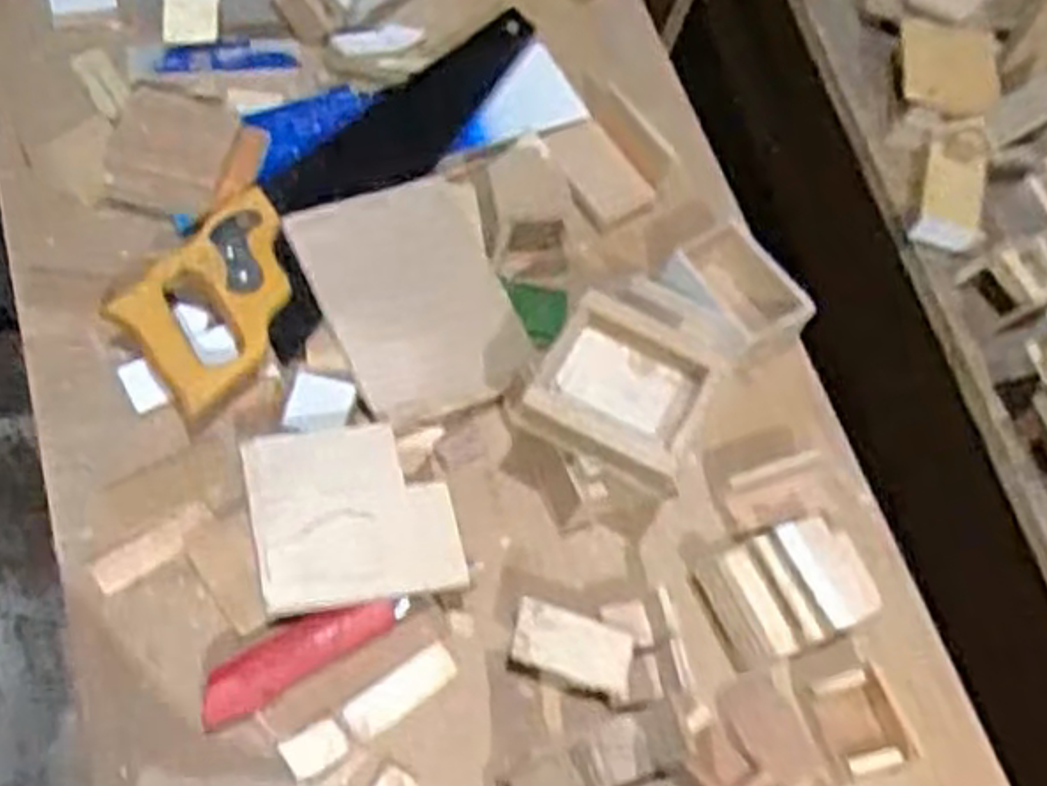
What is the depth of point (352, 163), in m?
0.79
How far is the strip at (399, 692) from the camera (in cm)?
69.1
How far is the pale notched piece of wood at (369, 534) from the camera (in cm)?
68.6
